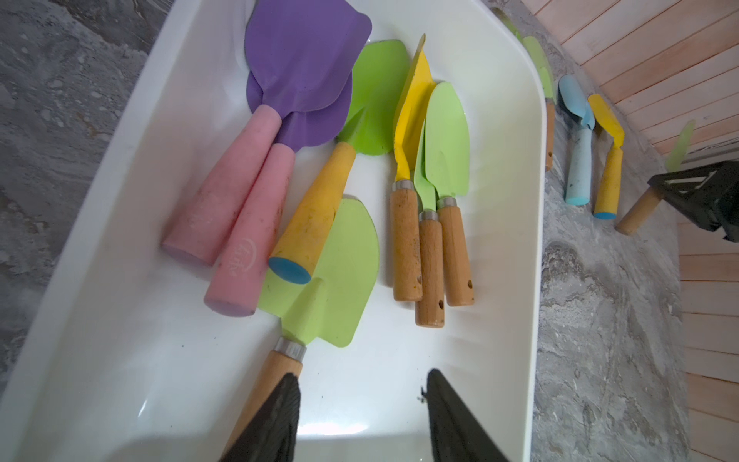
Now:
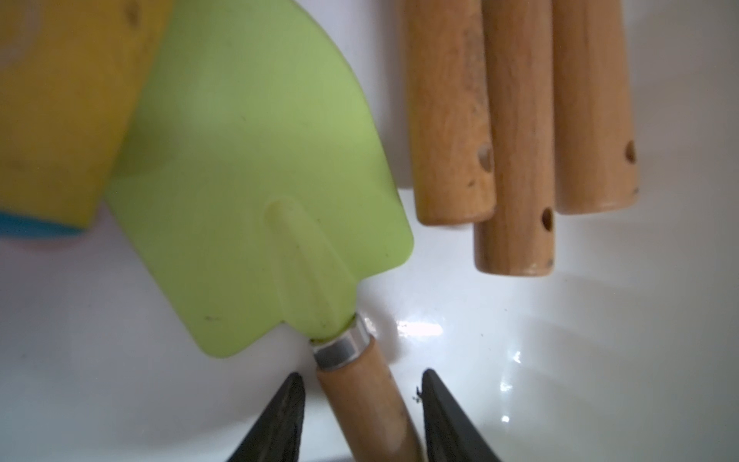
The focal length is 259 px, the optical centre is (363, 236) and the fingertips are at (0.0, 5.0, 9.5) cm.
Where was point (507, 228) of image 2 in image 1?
[427, 305]
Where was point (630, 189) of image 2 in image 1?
[471, 297]
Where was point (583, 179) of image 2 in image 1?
[455, 292]
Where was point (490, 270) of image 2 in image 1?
[421, 323]
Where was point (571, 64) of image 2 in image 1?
[449, 250]
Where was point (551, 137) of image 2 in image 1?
[442, 274]
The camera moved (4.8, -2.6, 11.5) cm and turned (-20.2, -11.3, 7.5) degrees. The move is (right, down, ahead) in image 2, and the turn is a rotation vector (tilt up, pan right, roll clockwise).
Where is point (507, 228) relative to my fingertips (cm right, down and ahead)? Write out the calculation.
Match in image 1: (427, 305)
Lens distortion: small, but non-square pixels can throw off triangulation
Estimated depth ≈ 7.8 cm
Right of the camera = (x − centre x) × depth ÷ focal length = (507 − 363) × 7.8 ÷ 259 = 4.3 cm
Down from the camera = (y − centre y) × depth ÷ focal length = (228 − 236) × 7.8 ÷ 259 = -0.2 cm
From the fingertips = (right, down, depth) − fingertips = (4.3, -0.2, 7.8) − (0.0, 5.0, 9.5) = (4.3, -5.2, -1.7) cm
Is that point where the fingertips would close? no
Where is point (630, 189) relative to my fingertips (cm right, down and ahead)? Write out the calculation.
Match in image 1: (471, 297)
Lens distortion: small
With the camera's turn undone = (471, 297) rotated by (20.2, 11.3, -7.5) degrees = (538, 186)
Parallax in x = 538 − 630 = -92 px
Pixels from centre = 538 − 363 = 175 px
Depth = (focal length × move right − pixels from centre × move ahead) ÷ parallax = (259 × 4.8 − 175 × 11.5) ÷ (-92) = (1243.2 − 2012.5) ÷ (-92) = -769.3 ÷ (-92) = 8.4 cm
Right of the camera = (x − centre x) × depth ÷ focal length = (630 − 363) × 8.4 ÷ 259 = 8.7 cm
Down from the camera = (y − centre y) × depth ÷ focal length = (189 − 236) × 8.4 ÷ 259 = -1.5 cm
From the fingertips = (right, down, depth) − fingertips = (8.7, -1.5, 8.4) − (0.0, 5.0, 9.5) = (8.7, -6.5, -1.1) cm
Is that point where the fingertips would close? no
